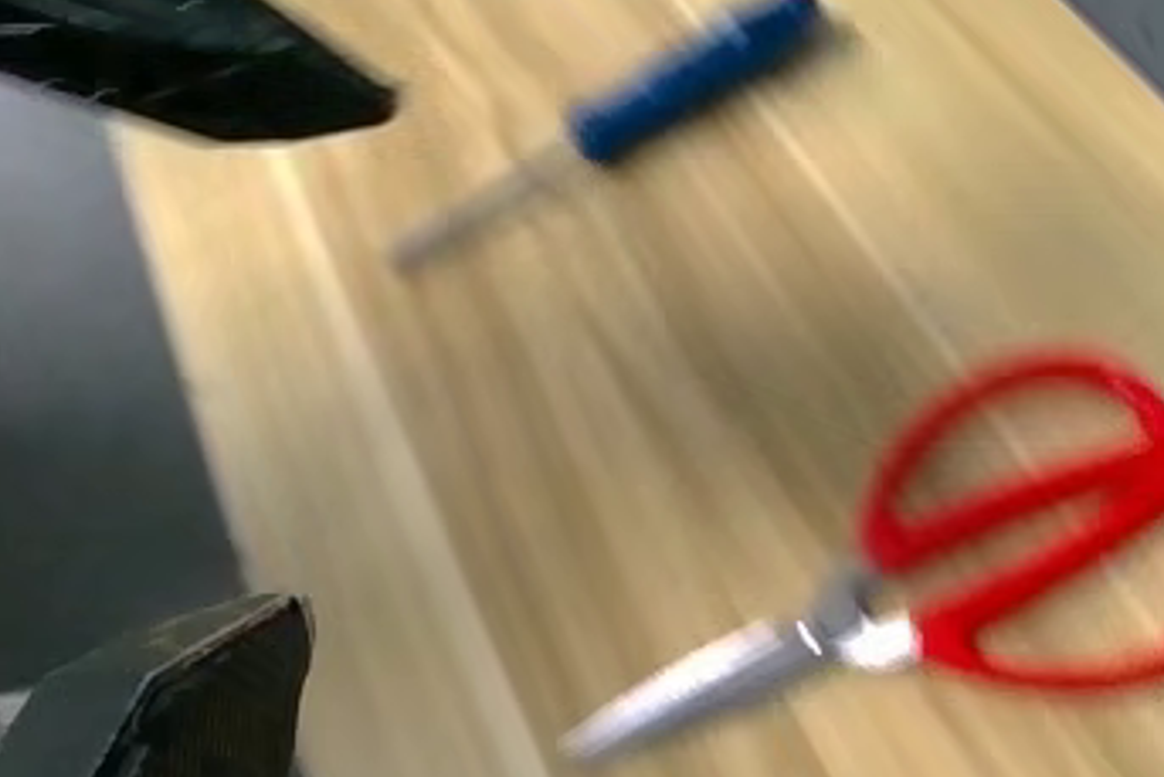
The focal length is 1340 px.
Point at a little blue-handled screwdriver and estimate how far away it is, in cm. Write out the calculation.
Pixel: (768, 28)
Endpoints: (391, 257), (816, 2)
Span in the image = √((816 − 391)² + (257 − 2)²) = 496 px
True span ≈ 15.3 cm
Distance = focal length × true span / span in the image = 1340 × 15.3 / 496 = 41.3 cm
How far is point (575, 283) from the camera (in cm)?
38.7
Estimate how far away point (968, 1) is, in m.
0.41
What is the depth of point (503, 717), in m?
0.32
